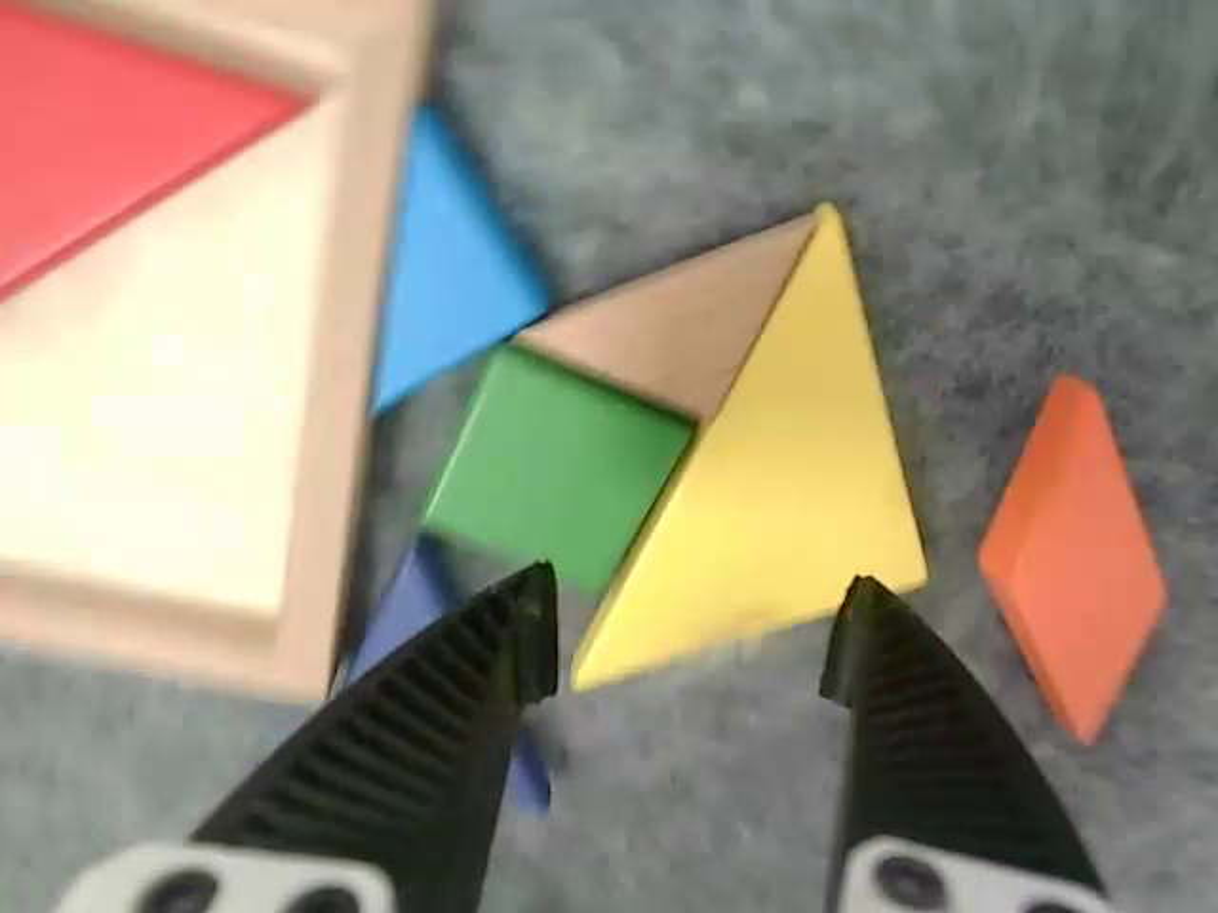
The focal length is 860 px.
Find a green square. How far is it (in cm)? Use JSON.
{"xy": [554, 468], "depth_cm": 14.4}
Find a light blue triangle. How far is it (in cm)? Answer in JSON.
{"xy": [450, 265], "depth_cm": 13.0}
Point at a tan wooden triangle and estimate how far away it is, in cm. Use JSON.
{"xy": [674, 324], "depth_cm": 13.3}
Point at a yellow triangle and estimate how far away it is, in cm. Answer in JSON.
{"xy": [792, 476], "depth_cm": 14.5}
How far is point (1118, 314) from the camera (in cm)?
13.6
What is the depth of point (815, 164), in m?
0.130
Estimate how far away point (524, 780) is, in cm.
17.1
